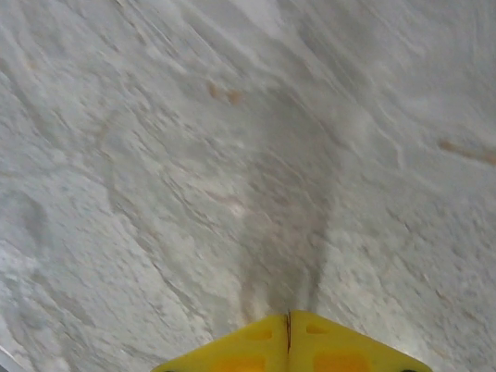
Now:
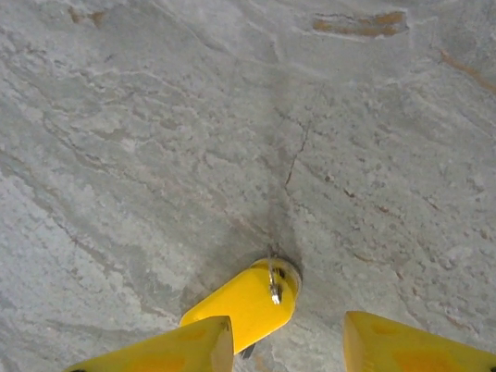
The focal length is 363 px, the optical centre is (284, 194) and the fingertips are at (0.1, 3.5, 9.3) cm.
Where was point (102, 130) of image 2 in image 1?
[215, 193]
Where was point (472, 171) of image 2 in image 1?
out of view
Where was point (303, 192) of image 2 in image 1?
[396, 284]
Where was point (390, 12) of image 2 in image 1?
out of view
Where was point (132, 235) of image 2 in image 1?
[222, 288]
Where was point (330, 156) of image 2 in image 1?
[429, 260]
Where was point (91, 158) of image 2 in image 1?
[199, 215]
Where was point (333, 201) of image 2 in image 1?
[423, 298]
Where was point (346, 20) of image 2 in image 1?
[472, 147]
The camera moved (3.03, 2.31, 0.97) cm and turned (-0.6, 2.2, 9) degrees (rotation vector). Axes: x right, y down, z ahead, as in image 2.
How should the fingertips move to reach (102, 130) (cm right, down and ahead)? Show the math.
Same point in image 1: (215, 193)
Lens distortion: small
With the camera's turn undone = (215, 193) rotated by (0.6, -2.2, -9) degrees = (201, 201)
Disparity in x = 201 − 102 = 99 px
Pixels from centre = 201 − 284 = -83 px
Depth = (focal length × move right − pixels from centre × move ahead) / disparity = (363 × 3.03 − (-83) × 0.97) / 99 = (1099.89 − (-80.51)) / 99 = 1180.4 / 99 = 11.9 cm
Right of the camera = (x − centre x) × depth / focal length = (102 − 284) × 11.9 / 363 = -6.0 cm
Down from the camera = (y − centre y) × depth / focal length = (130 − 194) × 11.9 / 363 = -2.1 cm
From the fingertips = (right, down, depth) − fingertips = (-6.0, -2.1, 11.9) − (0.1, 3.5, 9.3) = (-6.1, -5.6, 2.6) cm
Would the fingertips close on that exact spot? no
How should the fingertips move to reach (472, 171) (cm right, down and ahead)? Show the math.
Same point in image 1: out of view, so can't triangulate
Estimated depth ≈ 9.8 cm
Right of the camera = (x − centre x) × depth / focal length = (472 − 284) × 9.8 / 363 = 5.1 cm
Down from the camera = (y − centre y) × depth / focal length = (171 − 194) × 9.8 / 363 = -0.6 cm
From the fingertips = (right, down, depth) − fingertips = (5.1, -0.6, 9.8) − (0.1, 3.5, 9.3) = (5.0, -4.1, 0.5) cm
Would the fingertips close on that exact spot? no
